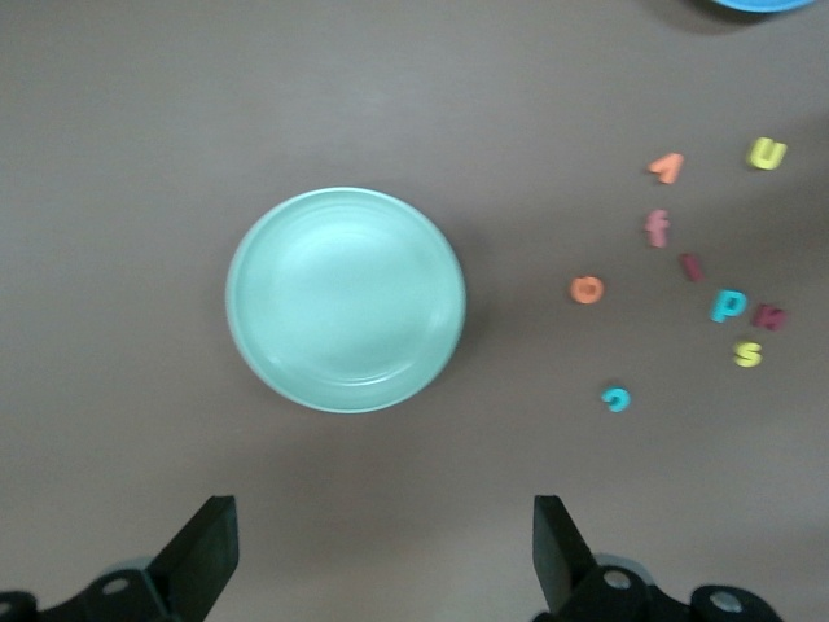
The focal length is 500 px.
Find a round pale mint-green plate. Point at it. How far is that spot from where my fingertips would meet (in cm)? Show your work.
Where the fingertips would meet: pixel (387, 506), depth ≈ 16.4 cm
Round pale mint-green plate: pixel (346, 301), depth ≈ 44.4 cm
Forward = object depth − fingertip depth = 44.4 − 16.4 = 28.0 cm
Right of the fingertips ≈ -5.3 cm
Down from the fingertips ≈ -7.6 cm
Total distance = √(forward² + right² + down²) = √(28.0² + (-5.3)² + (-7.6)²) = 29.5 cm
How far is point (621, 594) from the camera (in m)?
0.10
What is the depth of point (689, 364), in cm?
49.0
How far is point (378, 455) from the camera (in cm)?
49.4
